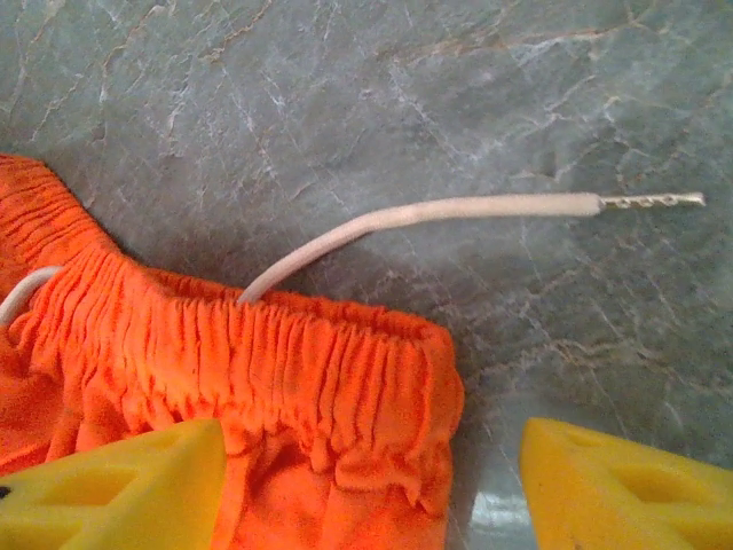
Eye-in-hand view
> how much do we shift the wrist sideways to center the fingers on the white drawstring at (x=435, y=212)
Should be 0.015 metres to the right.
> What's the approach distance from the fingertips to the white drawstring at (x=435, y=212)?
Still 0.034 metres.
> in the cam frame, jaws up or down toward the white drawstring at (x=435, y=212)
Up, toward the white drawstring at (x=435, y=212).
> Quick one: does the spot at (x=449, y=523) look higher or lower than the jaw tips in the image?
In the image, the spot at (x=449, y=523) appears lower than the jaw tips.
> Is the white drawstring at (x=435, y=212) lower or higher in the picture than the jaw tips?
The white drawstring at (x=435, y=212) is higher in the picture.
